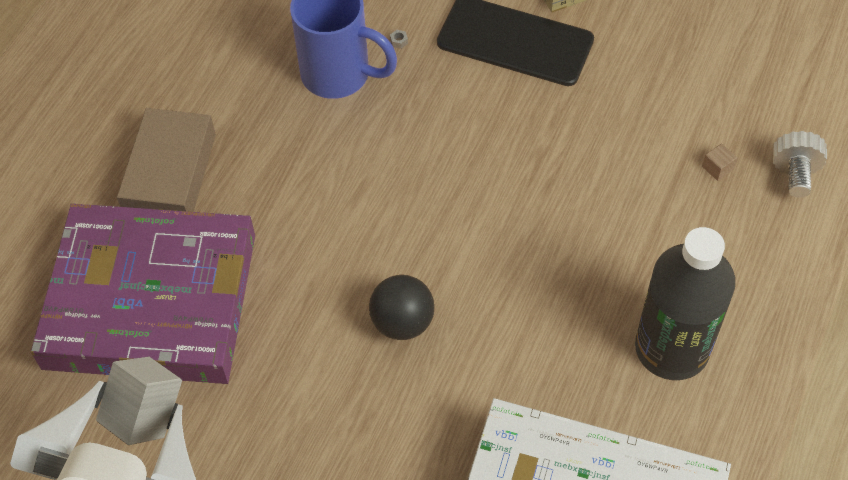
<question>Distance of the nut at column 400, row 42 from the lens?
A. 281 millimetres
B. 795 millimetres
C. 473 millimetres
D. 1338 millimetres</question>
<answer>D. 1338 millimetres</answer>
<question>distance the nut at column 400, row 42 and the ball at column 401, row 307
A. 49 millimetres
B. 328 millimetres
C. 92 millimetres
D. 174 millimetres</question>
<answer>B. 328 millimetres</answer>
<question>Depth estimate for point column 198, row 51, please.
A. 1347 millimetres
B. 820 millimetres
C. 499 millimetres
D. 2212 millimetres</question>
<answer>A. 1347 millimetres</answer>
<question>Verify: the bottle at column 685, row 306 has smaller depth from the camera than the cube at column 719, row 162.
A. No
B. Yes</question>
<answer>B. Yes</answer>
